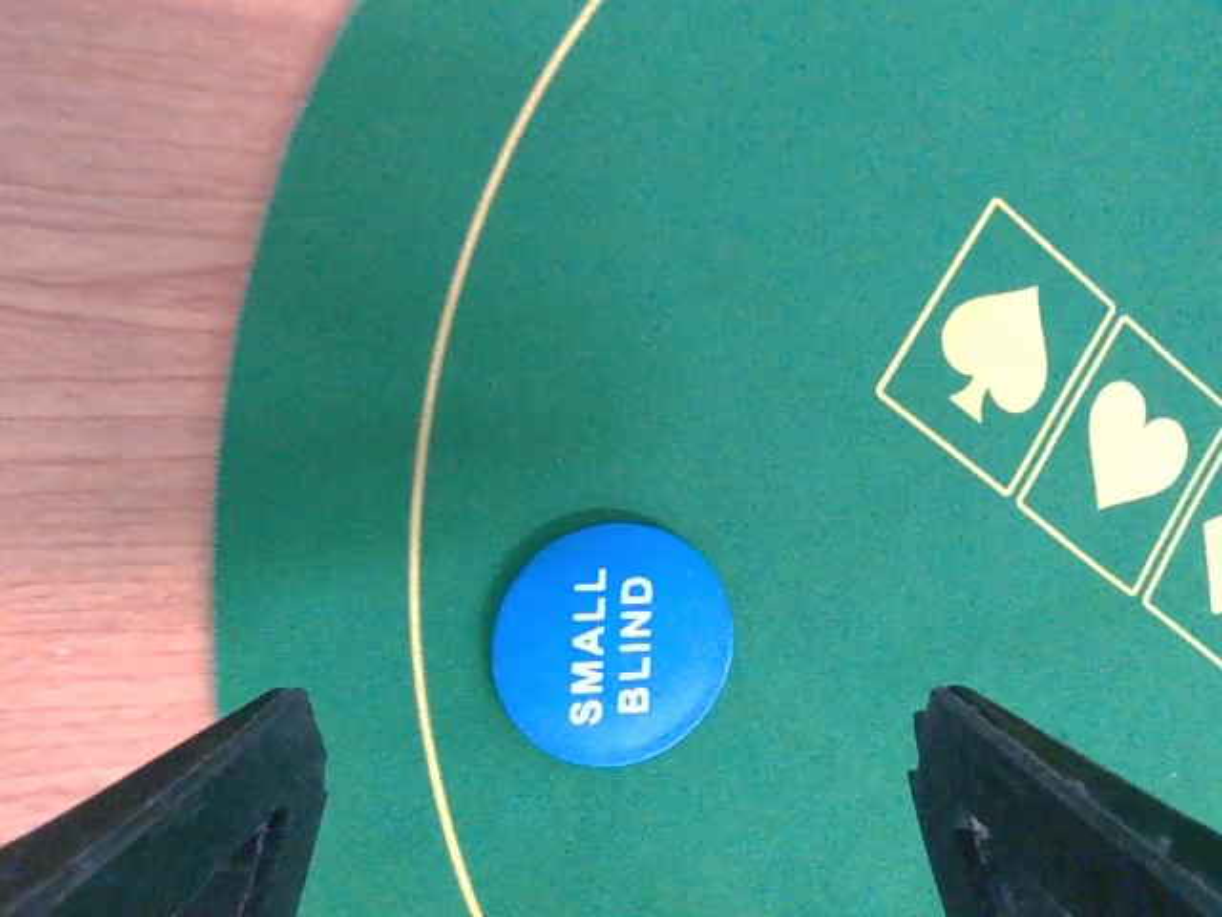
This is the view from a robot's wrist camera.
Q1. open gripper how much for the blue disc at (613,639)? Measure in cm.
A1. 4.8 centimetres wide.

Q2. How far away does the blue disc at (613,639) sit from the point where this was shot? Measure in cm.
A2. 14.7 centimetres.

